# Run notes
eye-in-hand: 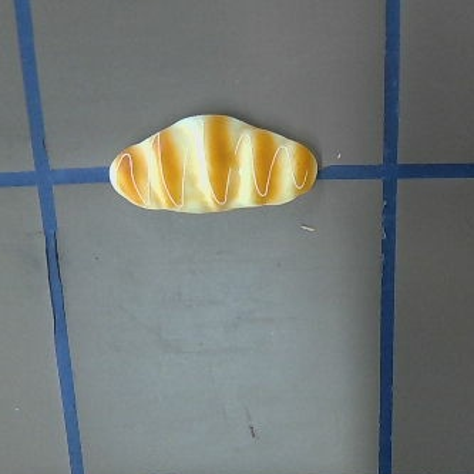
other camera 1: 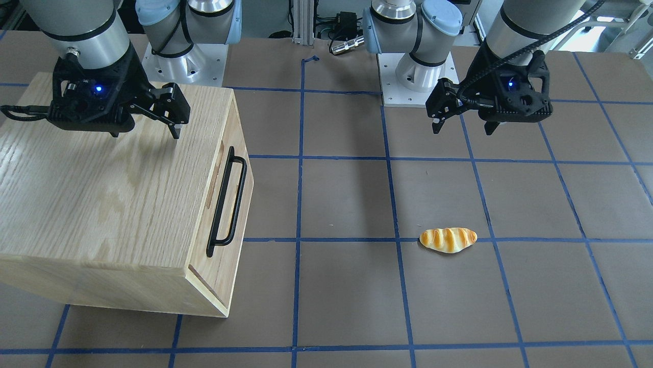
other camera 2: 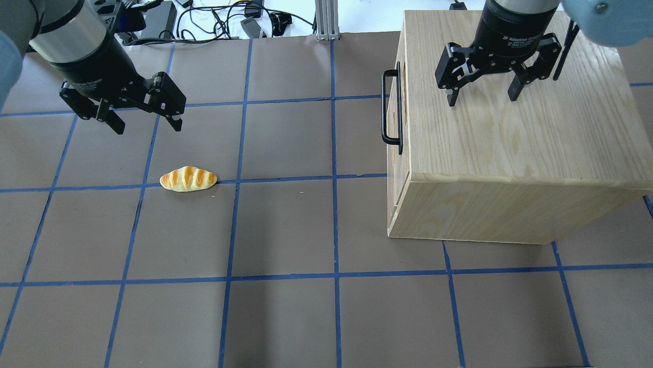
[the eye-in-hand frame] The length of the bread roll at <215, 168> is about 5 in.
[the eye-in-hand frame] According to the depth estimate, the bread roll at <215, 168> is 17 in from the camera.
